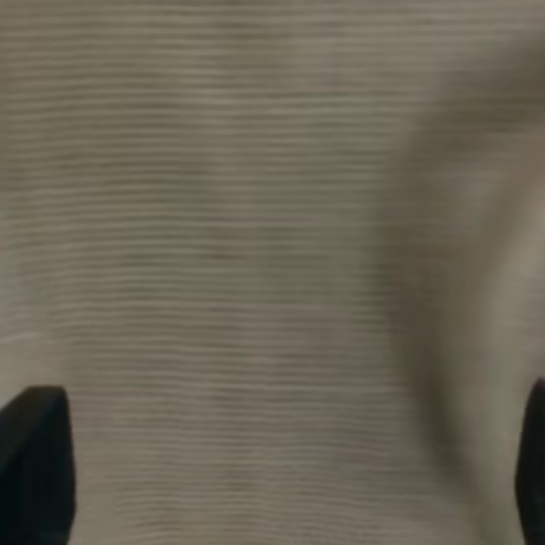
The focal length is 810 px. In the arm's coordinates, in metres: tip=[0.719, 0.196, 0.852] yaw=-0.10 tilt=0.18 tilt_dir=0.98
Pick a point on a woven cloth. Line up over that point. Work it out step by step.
Woven cloth: pixel (227, 185)
Spot straight below the gripper: (269, 333)
Gap right in the picture ≈ -0.008 m
Gap up in the picture ≈ 0.031 m
Picture right, in the arm's axes = (cos(yaw), sin(yaw)) = (cos(-0.10), sin(-0.10)) = (0.995, -0.100)
Picture up, in the arm's axes = (-sin(yaw), cos(yaw)) = (0.100, 0.995)
Move = gap right * picture right + gap up * picture up = -0.008 * (0.995, -0.100) + 0.031 * (0.100, 0.995) = (-0.005, 0.032) m
New position = tip + move = (0.719, 0.196) + (-0.005, 0.032) = (0.714, 0.228) m
Length of the move = sqrt((-0.005)^2 + 0.032^2) = 0.032 m
Lined up before moving (within 0.02 m)? 0.032 >= 0.02, so no
